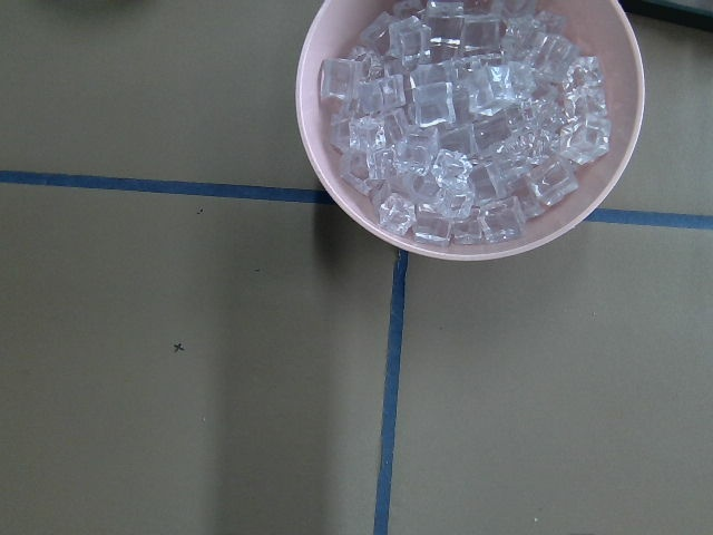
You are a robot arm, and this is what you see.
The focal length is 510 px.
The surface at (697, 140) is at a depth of 0.390 m.
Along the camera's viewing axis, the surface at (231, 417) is 0.397 m out.
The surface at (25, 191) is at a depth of 0.417 m.
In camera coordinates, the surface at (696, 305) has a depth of 0.384 m.
